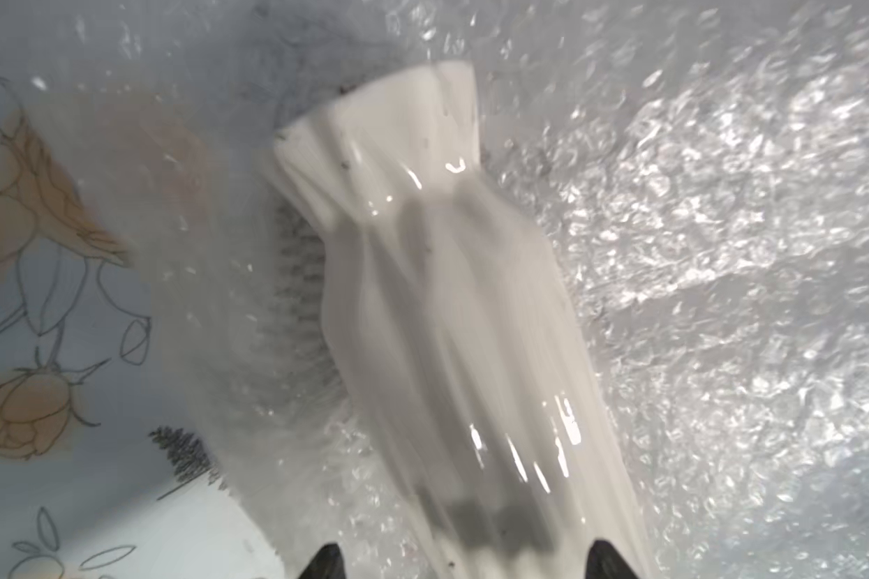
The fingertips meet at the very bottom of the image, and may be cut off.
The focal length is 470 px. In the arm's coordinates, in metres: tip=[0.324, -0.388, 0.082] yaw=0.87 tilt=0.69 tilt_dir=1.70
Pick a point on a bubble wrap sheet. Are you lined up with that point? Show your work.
Bubble wrap sheet: pixel (803, 79)
Spot straight below the gripper: (370, 476)
Gap right in the picture ≈ 0.075 m
Gap up in the picture ≈ 0.097 m
Picture right, in the arm's axes = (cos(yaw), sin(yaw)) = (cos(0.87), sin(0.87)) = (0.645, 0.764)
Picture up, in the arm's axes = (-sin(yaw), cos(yaw)) = (-0.764, 0.645)
Move = gap right × picture right + gap up × picture up = 0.075 × (0.645, 0.764) + 0.097 × (-0.764, 0.645) = (-0.026, 0.120) m
Goal = tip + move = (0.324, -0.388) + (-0.026, 0.120) = (0.298, -0.268) m
Length of the move = √((-0.026)² + 0.120²) = 0.123 m
Lined up (within 0.02 m)? 0.123 ≥ 0.02, so no
